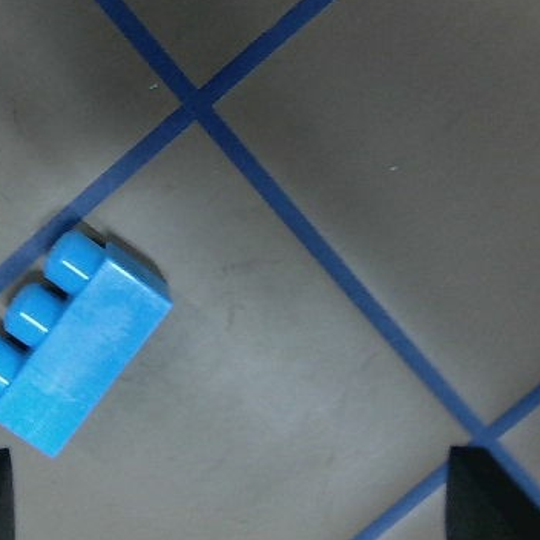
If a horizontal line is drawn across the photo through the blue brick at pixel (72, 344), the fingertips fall below it.
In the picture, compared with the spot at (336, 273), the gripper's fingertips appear lower.
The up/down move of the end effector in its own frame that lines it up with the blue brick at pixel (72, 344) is 24 mm down.
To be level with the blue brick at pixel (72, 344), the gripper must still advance 158 mm.
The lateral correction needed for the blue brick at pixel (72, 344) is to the left.
